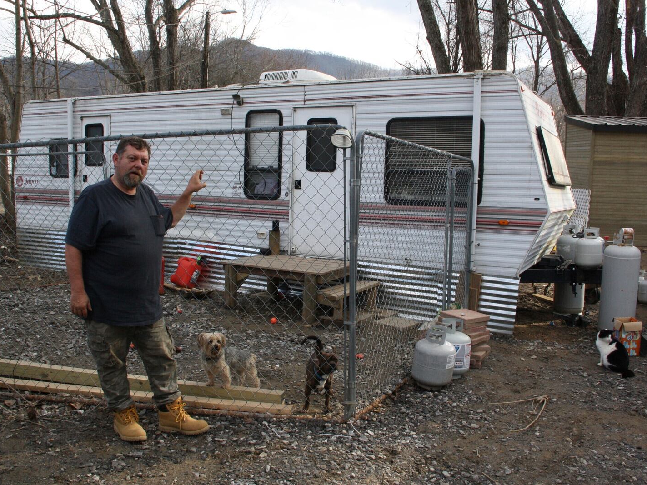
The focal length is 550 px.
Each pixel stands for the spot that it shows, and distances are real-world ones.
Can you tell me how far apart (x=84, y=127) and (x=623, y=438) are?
26.0ft

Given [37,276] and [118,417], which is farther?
[37,276]

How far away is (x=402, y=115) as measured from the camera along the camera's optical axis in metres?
6.38

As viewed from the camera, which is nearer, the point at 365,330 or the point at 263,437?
the point at 263,437

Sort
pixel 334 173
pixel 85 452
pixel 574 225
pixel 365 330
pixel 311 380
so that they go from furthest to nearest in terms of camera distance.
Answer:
1. pixel 574 225
2. pixel 334 173
3. pixel 365 330
4. pixel 311 380
5. pixel 85 452

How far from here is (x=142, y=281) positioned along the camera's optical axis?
315 cm

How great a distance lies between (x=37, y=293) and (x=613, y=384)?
6.93 meters

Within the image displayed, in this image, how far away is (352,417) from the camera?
365 cm

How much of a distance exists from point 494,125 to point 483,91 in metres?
0.39

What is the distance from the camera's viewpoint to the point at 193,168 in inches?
295

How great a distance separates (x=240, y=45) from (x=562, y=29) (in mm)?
12592

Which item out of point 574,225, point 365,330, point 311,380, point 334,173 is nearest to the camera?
point 311,380

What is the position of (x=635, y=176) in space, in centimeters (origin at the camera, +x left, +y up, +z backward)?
(-719, 152, -1271)

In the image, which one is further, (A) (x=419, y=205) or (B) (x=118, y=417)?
(A) (x=419, y=205)

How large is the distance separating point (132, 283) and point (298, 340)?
8.70 ft

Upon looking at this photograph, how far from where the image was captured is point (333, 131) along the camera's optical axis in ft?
20.8

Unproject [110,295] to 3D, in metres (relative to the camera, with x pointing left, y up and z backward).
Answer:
(1.20, -0.30, -3.07)

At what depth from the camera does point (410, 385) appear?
177 inches

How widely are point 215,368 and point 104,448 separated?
37.8 inches

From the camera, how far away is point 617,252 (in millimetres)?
5990

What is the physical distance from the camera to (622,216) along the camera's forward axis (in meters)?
12.8

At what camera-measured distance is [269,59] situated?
28505 millimetres

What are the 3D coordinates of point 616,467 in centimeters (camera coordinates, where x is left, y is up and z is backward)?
(-177, -136, -334)
